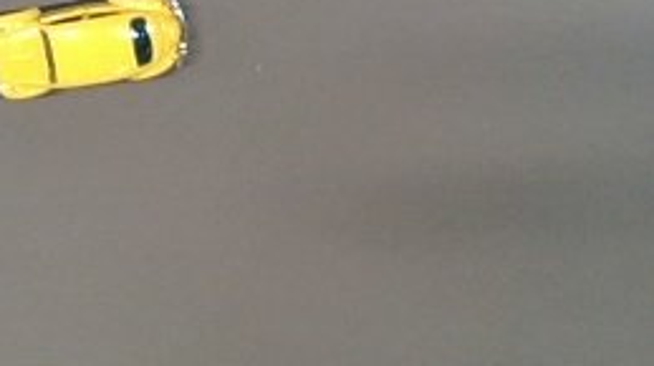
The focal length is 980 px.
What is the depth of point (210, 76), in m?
0.548
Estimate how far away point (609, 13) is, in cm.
54.4
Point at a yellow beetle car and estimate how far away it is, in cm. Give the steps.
Location: (130, 36)
Endpoints: (76, 3), (89, 85)
Span in pixels = √((89 - 76)² + (85 - 3)²) = 83 px
Physical span ≈ 4.4 cm
Depth = focal length · physical span / span in pixels = 980 · 4.4 / 83 = 52.0 cm
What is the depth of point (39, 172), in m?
0.559
